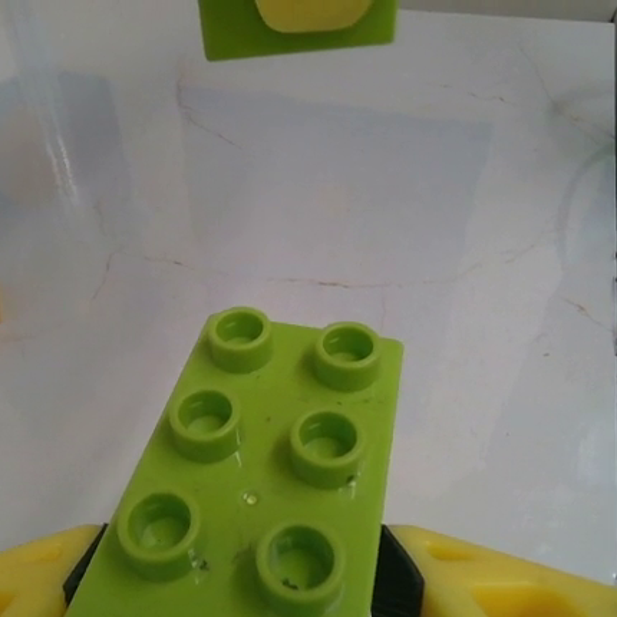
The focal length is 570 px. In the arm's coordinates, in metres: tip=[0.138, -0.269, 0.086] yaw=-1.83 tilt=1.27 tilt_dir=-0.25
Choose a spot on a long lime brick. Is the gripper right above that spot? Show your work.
Long lime brick: pixel (256, 488)
Where the gripper would land: (245, 553)
Gap right in the image: about 0.003 m
Gap up in the image: about -0.007 m (measured parallel to the ground, though from here the point appears above the landing spot)
Image right, in the arm's axes = (cos(yaw), sin(yaw)) = (cos(-1.83), sin(-1.83)) = (-0.256, -0.967)
Image up, in the arm's axes = (-sin(yaw), cos(yaw)) = (0.967, -0.256)
Move = gap right * image right + gap up * image up = 0.003 * (-0.256, -0.967) + (-0.007) * (0.967, -0.256) = (-0.008, -0.001) m
Goal = tip + move = (0.138, -0.269) + (-0.008, -0.001) = (0.130, -0.270) m
Length of the move = sqrt((-0.008)^2 + (-0.001)^2) = 0.008 m
Lined up (within 0.02 m)? 0.008 < 0.02, so yes
